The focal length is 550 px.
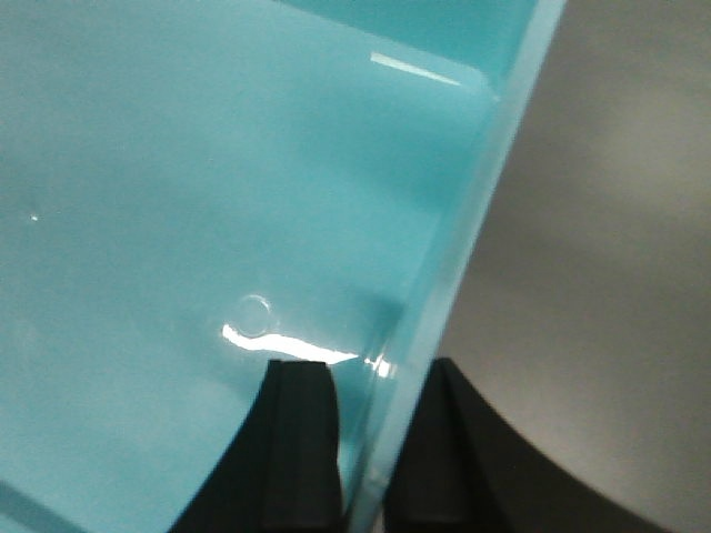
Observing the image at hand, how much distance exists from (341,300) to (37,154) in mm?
131

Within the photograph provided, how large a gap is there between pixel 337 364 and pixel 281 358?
0.079ft

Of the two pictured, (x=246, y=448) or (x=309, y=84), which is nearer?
(x=246, y=448)

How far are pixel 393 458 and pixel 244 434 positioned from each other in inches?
0.93

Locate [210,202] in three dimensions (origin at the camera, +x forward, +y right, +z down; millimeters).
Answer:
(187, -49, -16)

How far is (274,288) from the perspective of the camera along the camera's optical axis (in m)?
0.181

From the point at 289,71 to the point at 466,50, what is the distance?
0.067 m

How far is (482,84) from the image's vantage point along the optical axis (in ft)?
0.719

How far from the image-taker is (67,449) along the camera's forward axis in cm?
20.1

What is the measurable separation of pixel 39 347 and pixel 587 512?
0.661 ft

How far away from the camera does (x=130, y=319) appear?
0.626 feet

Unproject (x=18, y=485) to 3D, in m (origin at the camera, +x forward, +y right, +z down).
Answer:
(0.202, -0.123, 0.086)

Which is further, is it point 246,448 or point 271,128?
point 271,128

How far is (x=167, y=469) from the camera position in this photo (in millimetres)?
201

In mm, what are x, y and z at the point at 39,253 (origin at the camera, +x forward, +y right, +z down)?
(208, -118, 1)

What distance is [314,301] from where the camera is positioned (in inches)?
7.26

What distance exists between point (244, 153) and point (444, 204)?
0.080 meters

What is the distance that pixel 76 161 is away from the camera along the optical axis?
20.3 centimetres

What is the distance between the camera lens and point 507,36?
194 mm

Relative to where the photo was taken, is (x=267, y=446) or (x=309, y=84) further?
(x=309, y=84)

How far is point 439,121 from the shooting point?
0.210 metres
